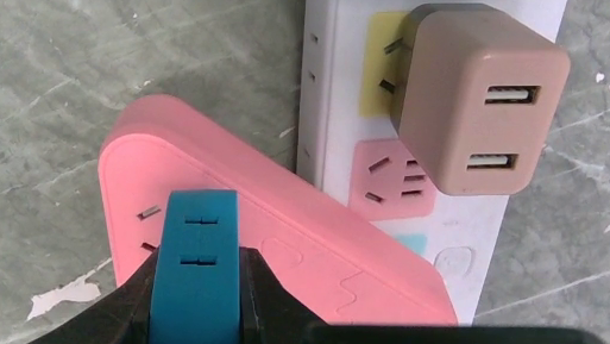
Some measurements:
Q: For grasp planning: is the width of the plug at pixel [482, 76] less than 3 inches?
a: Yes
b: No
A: a
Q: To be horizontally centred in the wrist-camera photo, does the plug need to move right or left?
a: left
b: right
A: a
